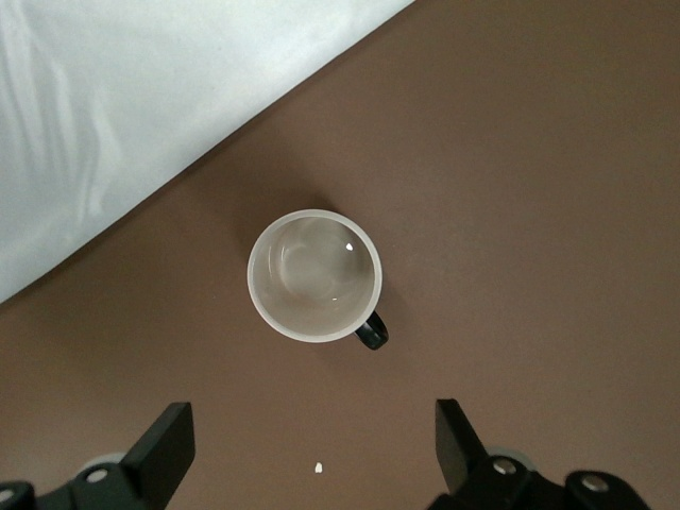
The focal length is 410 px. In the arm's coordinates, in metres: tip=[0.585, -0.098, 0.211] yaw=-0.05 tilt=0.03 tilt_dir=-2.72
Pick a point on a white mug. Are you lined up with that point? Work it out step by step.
White mug: pixel (313, 276)
Spot straight below the gripper: (335, 292)
Gap right in the picture ≈ -0.019 m
Gap up in the picture ≈ 0.014 m
Picture right, in the arm's axes = (cos(yaw), sin(yaw)) = (cos(-0.05), sin(-0.05)) = (0.999, -0.050)
Picture up, in the arm's axes = (-sin(yaw), cos(yaw)) = (0.050, 0.999)
Move = gap right · picture right + gap up · picture up = -0.019 · (0.999, -0.050) + 0.014 · (0.050, 0.999) = (-0.018, 0.015) m
Target = tip + move = (0.585, -0.098) + (-0.018, 0.015) = (0.567, -0.083) m
Distance to move = √((-0.018)² + 0.015²) = 0.023 m
Lined up (within 0.02 m)? 0.023 ≥ 0.02, so no
